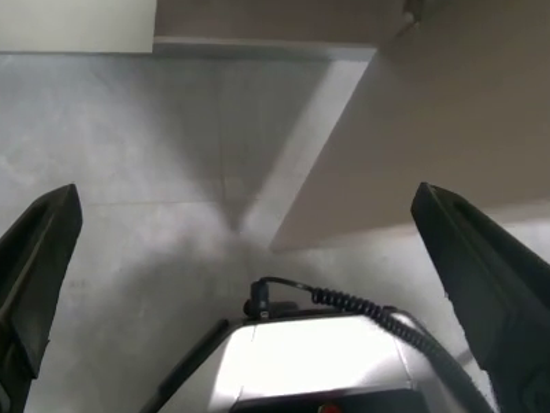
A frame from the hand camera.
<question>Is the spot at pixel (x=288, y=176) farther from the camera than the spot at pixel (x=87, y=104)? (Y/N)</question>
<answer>Y</answer>
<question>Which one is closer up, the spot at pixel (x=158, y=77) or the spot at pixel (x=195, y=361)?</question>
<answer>the spot at pixel (x=195, y=361)</answer>
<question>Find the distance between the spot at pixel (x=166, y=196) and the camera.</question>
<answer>around 759 millimetres</answer>
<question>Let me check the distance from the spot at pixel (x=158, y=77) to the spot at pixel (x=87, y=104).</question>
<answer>around 132 millimetres</answer>
